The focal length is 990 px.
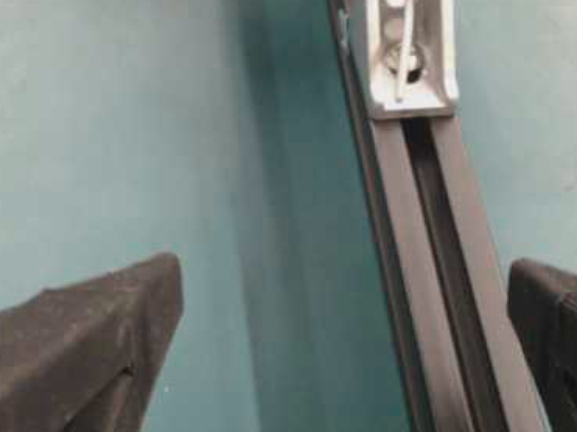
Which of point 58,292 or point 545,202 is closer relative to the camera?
point 58,292

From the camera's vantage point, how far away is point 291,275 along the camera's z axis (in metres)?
0.227

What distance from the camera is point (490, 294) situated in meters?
0.184

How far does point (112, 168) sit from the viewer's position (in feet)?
0.795

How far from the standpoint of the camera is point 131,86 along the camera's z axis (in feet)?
0.850

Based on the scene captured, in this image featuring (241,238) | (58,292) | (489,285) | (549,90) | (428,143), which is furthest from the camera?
(549,90)

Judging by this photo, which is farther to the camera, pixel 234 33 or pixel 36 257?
pixel 234 33

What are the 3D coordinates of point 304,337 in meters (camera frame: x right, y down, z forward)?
(0.003, 0.027, 0.217)

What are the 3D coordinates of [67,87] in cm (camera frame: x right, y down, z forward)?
(-5.7, -3.3, 25.7)

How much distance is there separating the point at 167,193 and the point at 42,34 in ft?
0.208

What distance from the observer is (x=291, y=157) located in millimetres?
248

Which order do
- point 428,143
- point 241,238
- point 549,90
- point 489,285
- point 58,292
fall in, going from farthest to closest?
point 549,90 → point 241,238 → point 428,143 → point 489,285 → point 58,292

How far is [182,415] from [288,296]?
0.037m

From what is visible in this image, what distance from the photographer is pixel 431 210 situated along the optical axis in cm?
20.0

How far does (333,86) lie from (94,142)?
0.211 ft

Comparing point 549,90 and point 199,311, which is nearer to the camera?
point 199,311

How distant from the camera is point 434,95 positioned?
21.0 cm

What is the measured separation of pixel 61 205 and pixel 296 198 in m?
0.056

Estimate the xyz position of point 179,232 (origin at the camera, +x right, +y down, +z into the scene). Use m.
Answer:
(-0.025, 0.004, 0.233)

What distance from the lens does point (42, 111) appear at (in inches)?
9.92

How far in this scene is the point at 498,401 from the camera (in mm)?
172

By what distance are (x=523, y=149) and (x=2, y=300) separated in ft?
0.439

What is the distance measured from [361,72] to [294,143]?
41mm
